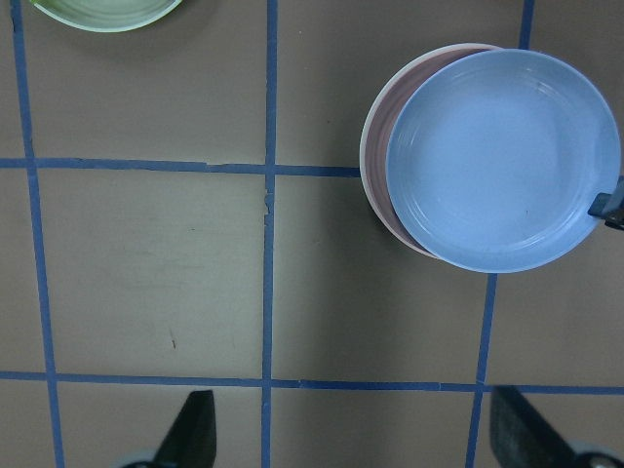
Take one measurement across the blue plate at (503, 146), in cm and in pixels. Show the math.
Physical size ≈ 19.8 cm
Edge pixels: (503, 50), (503, 271)
Size in pixels = 271 - 50 = 221 px
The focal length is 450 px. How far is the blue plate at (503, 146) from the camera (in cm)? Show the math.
Depth = focal length × physical size / size in pixels = 450 × 19.8 / 221 = 40.3 cm
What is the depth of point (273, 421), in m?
0.522
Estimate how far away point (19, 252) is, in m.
0.477
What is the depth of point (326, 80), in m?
0.442
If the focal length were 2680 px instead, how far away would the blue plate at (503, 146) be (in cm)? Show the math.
Depth = focal length × physical size / size in pixels = 2680 × 19.8 / 221 = 240.1 cm
